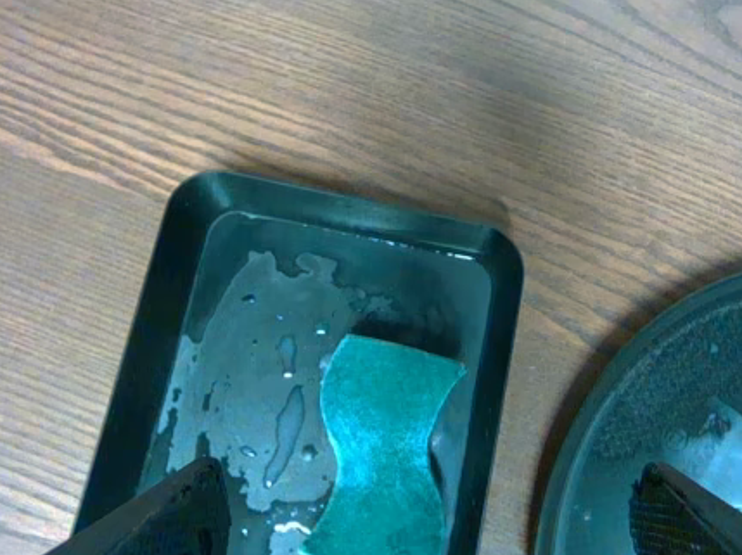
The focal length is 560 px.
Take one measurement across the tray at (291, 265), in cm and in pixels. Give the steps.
Real size: about 19.1 cm
Edges: (123, 363), (493, 443)
Size in pixels = sqrt((493 - 123)^2 + (443 - 363)^2) = 379 px
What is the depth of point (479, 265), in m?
0.329
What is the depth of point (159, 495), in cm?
7.6
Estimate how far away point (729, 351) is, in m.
0.329
